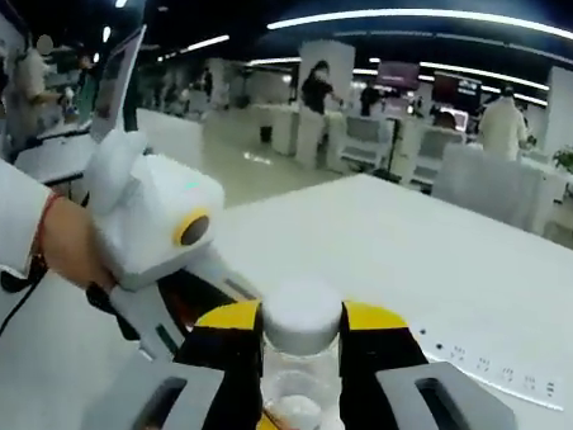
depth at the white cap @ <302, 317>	0.1 m
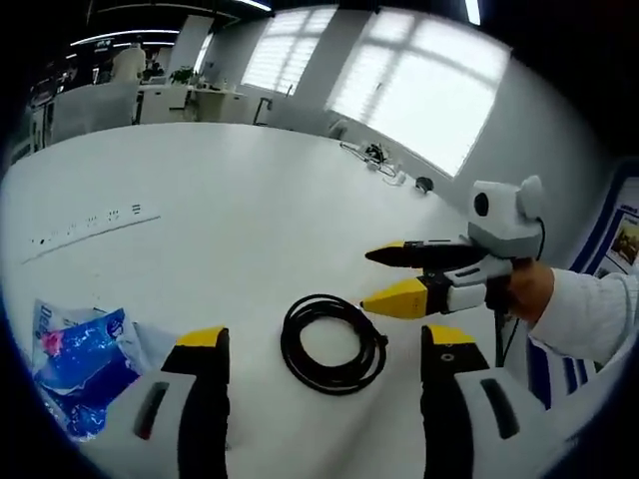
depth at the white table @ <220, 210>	0.3 m
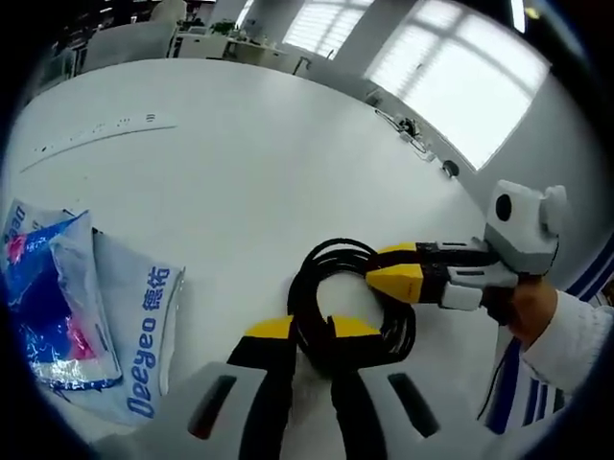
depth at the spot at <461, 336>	0.2 m
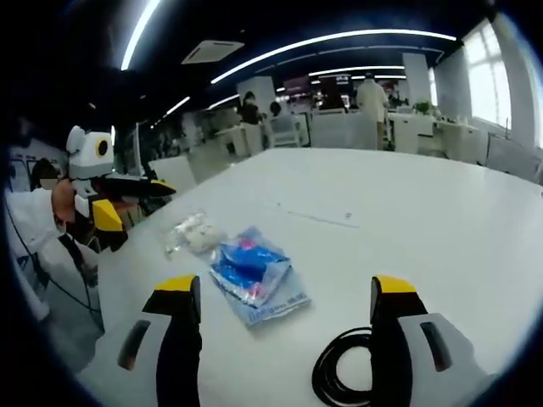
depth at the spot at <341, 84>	2.6 m
